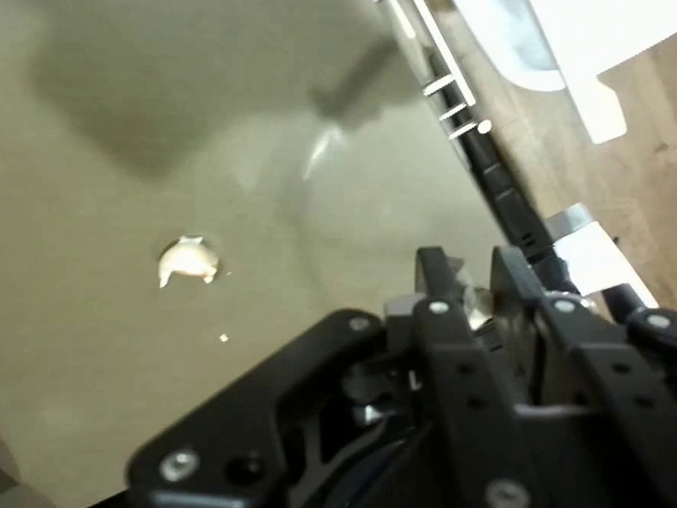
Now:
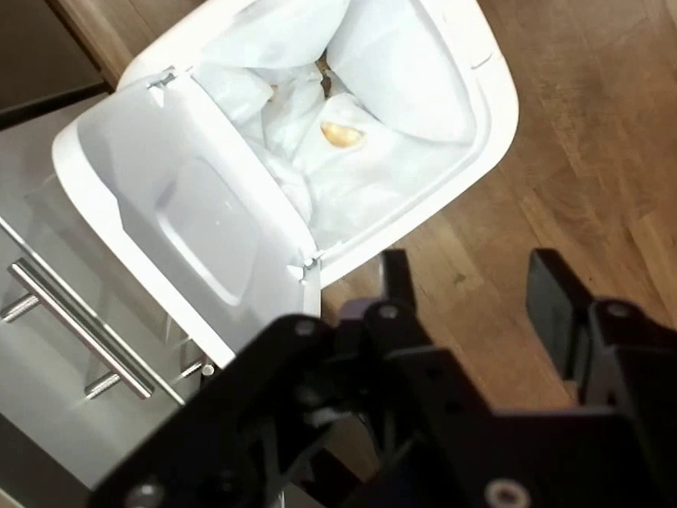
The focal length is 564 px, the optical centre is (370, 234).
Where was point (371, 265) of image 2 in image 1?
[567, 123]
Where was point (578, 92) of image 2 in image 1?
out of view
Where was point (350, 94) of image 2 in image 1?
out of view
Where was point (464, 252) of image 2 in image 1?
[672, 118]
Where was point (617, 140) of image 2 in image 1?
out of view
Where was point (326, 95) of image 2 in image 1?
out of view
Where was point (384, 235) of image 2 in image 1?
[659, 26]
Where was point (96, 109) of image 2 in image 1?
out of view
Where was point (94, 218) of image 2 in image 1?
out of view
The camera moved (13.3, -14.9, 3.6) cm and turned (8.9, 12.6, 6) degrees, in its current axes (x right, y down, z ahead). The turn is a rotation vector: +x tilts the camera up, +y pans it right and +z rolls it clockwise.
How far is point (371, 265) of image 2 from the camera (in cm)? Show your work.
Match in image 1: (567, 123)
Lens distortion: small
Without the rotation = (567, 123) rotated by (-8.9, -12.6, -6) degrees = (426, 203)
Shift in y = 203 - 265 = -62 px
Pixels from centre = 203 - 234 = -31 px
Depth = (focal length * move down - pixels from centre * move ahead) / shift = (564 * (-14.9) - (-31) * 3.6) / (-62) = (-8403.6 - (-111.6)) / (-62) = -8292 / (-62) = 133.7 cm
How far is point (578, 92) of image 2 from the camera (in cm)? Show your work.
Match in image 1: out of view, so can't triangulate
Estimated depth ≈ 130.6 cm
